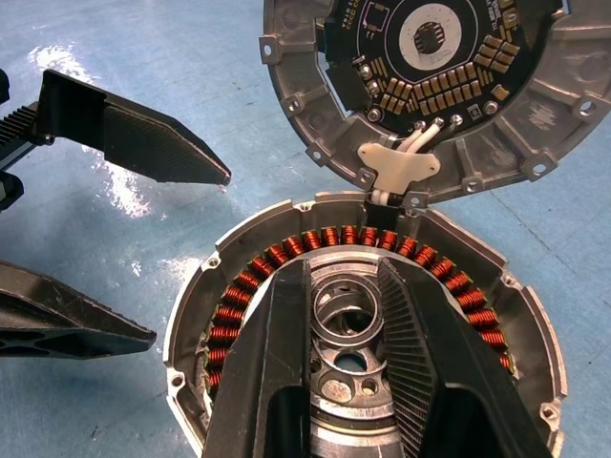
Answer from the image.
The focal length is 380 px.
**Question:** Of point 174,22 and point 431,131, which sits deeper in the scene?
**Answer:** Between point 174,22 and point 431,131, the more distant from the lens is point 174,22.

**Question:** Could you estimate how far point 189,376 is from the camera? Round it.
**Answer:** Relative to the camera, point 189,376 sits at a depth of 10 cm.

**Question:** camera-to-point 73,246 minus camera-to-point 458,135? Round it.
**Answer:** The extra depth of point 73,246 over point 458,135 is 5 cm.

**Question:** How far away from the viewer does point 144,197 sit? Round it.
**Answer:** Relative to the camera, point 144,197 sits at a depth of 18 cm.

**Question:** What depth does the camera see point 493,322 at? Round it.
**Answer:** In camera coordinates, point 493,322 has a depth of 10 cm.

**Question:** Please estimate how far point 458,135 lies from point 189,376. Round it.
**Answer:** Straight-line distance, point 458,135 to point 189,376: 10 cm.

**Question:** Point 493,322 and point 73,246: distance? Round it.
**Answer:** Going straight from point 493,322 to point 73,246 covers 16 cm.

